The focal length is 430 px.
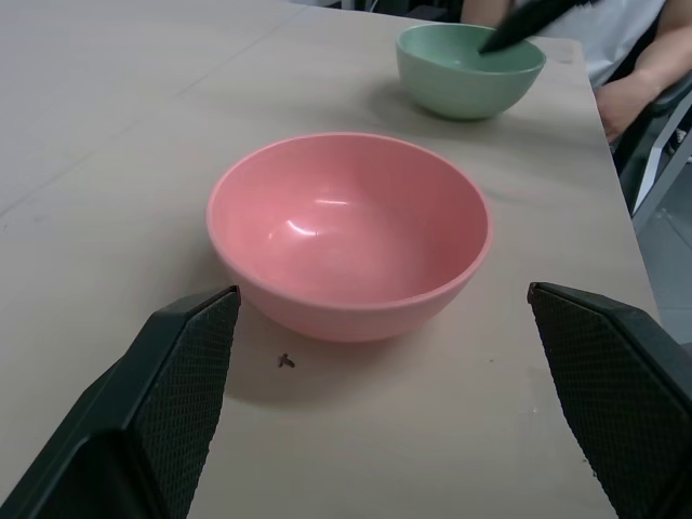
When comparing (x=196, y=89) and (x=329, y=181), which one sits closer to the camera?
(x=329, y=181)

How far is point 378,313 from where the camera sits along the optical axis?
0.168 m

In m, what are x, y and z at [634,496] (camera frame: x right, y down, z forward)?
(0.045, 0.037, 0.066)

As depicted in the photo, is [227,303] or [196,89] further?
[196,89]

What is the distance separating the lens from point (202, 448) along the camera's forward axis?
0.252 feet

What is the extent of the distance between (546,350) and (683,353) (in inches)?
1.31

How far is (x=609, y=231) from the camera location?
12.29 inches

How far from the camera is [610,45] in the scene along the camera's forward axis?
0.909 m

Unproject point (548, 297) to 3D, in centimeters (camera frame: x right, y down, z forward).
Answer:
(4.5, 0.8, 9.5)

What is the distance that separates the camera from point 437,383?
0.209 metres

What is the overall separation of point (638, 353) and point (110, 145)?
0.411 metres

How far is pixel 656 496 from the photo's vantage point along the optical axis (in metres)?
0.062

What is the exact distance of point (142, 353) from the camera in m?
0.067

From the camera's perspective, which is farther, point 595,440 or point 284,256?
point 284,256

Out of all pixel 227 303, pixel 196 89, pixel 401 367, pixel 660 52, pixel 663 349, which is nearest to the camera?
pixel 663 349

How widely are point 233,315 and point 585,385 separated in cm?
7.4

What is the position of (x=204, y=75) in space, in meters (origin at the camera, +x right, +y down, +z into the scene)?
(-0.161, -0.212, 0.482)

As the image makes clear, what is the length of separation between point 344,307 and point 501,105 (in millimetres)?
315

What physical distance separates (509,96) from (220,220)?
0.299 metres

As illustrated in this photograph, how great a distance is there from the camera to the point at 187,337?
7.2 cm

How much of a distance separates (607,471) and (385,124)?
378 millimetres

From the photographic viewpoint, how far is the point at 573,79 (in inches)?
26.46

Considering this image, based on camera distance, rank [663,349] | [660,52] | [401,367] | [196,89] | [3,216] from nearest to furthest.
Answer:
[663,349] < [401,367] < [3,216] < [196,89] < [660,52]
